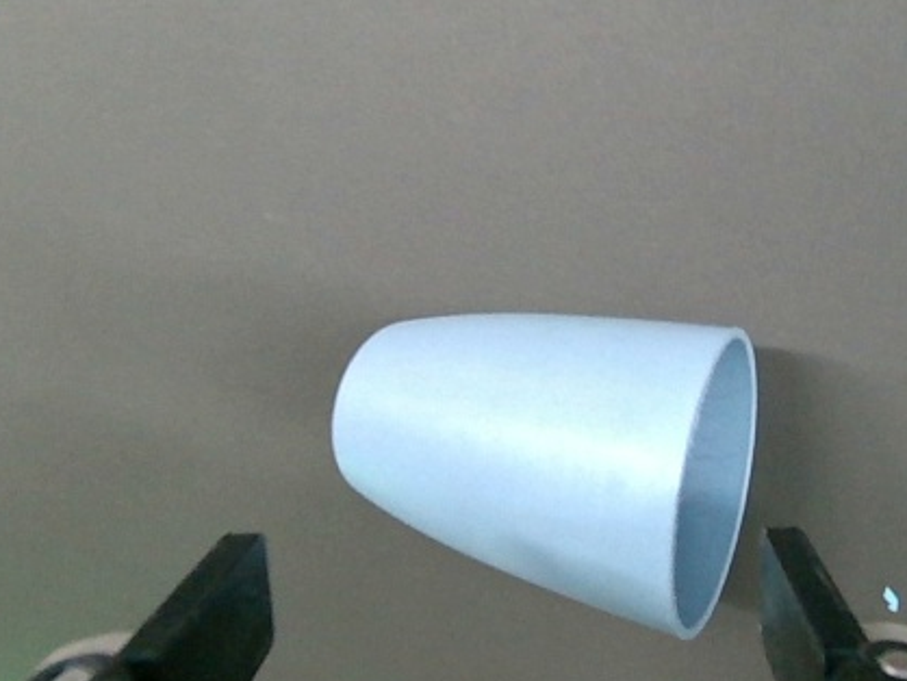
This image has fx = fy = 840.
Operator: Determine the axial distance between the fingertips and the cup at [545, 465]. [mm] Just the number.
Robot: 33
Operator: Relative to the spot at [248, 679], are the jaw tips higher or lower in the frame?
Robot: higher
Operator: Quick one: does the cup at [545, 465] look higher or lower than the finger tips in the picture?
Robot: higher
